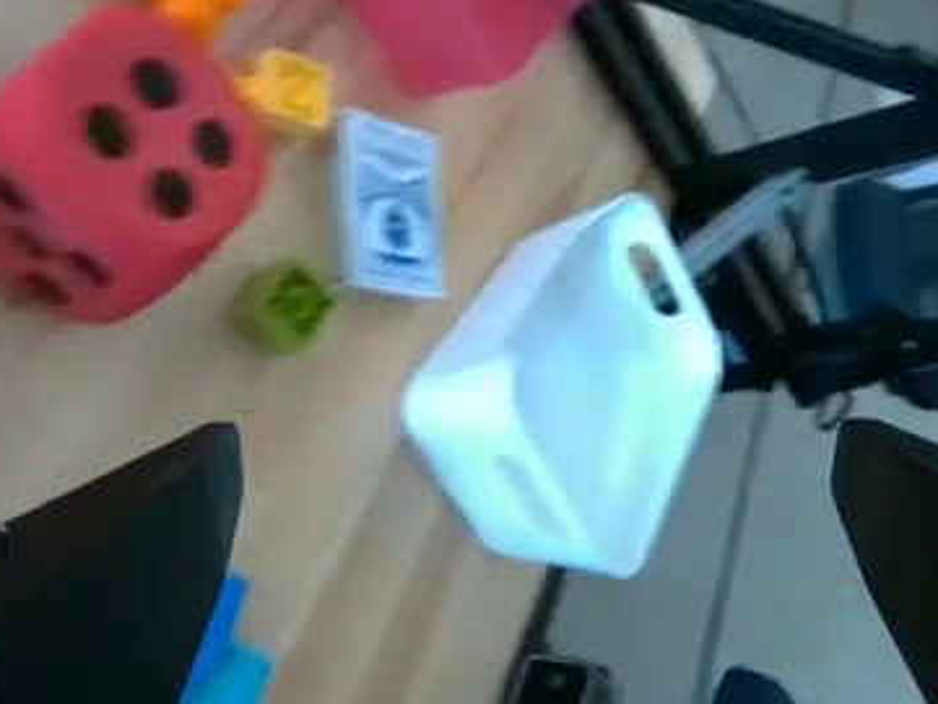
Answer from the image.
Q1. Is the strip of image to the left of the green die seen at 287,300 narrower than the strip to its right?
A1. yes

Q2. Would the claim 'the green die seen at 287,300 sits to the left of the red die seen at 94,177 from the camera's view' be a mistake?
A2. yes

Q3. Plotting raw top-origin pixel (x, y) centers on a standard y-up chart, which point sits nearer the chart's bottom, the red die seen at 94,177 or the green die seen at 287,300?
A3. the red die

